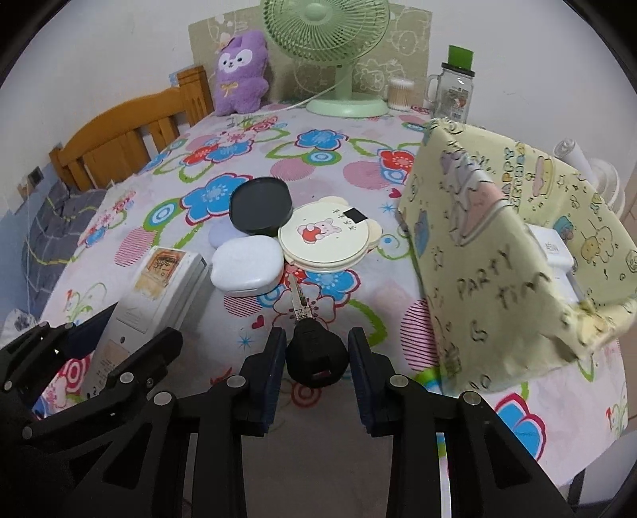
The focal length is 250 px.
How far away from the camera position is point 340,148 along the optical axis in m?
0.30

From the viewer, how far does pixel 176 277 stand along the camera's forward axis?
128 millimetres

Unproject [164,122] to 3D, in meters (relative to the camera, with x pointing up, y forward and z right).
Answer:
(0.446, 0.520, -0.449)

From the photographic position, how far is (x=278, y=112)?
427 mm

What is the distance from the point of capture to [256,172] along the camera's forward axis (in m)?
0.27

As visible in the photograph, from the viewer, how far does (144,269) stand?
13.2 centimetres

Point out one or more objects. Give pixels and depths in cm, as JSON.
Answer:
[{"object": "white case", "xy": [247, 261], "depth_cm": 16.4}, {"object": "car key", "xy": [314, 354], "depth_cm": 11.1}, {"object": "cream bear-print compact", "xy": [328, 238], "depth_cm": 18.5}, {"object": "black round lid", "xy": [261, 210], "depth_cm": 19.9}, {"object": "yellow paper-wrapped box", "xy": [497, 255], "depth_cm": 7.3}]

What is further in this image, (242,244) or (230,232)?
(230,232)

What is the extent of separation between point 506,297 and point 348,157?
266 mm

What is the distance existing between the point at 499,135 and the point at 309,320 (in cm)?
19.5

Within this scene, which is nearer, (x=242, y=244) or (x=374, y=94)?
(x=242, y=244)

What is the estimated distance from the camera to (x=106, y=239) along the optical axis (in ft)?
0.73

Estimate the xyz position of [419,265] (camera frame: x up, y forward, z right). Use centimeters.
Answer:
(0.5, 16.3, 7.3)

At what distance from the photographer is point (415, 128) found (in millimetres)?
361

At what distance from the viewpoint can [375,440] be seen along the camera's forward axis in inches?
4.26

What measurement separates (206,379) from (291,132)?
1.191 feet

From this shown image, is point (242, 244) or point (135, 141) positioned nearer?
point (242, 244)

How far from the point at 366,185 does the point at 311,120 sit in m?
0.24
